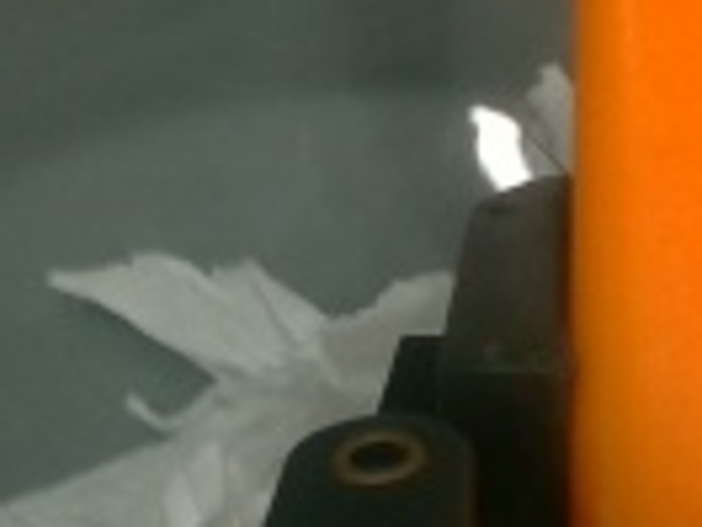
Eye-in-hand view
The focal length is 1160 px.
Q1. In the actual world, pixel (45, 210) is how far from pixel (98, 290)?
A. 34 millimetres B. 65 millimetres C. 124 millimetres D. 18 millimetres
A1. D

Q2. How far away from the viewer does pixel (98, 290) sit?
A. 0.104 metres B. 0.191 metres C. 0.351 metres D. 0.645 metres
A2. B

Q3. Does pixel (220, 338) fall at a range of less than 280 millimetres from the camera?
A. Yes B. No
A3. A

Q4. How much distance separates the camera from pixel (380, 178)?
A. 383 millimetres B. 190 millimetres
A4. B

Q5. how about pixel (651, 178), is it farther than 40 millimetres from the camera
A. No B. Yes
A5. B

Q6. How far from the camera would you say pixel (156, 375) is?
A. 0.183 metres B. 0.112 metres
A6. A

